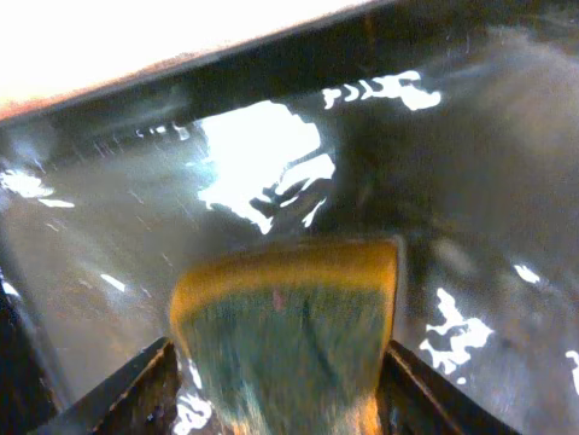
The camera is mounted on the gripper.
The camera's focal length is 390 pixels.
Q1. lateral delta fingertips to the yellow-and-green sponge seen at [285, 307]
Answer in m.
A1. The off-center distance of the yellow-and-green sponge seen at [285, 307] from the gripper centerline is 0.002 metres to the right.

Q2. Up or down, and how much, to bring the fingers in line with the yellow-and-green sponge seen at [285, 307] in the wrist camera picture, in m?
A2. In the end effector's frame, the yellow-and-green sponge seen at [285, 307]'s up/down displacement from the approach line is 0.021 metres up.

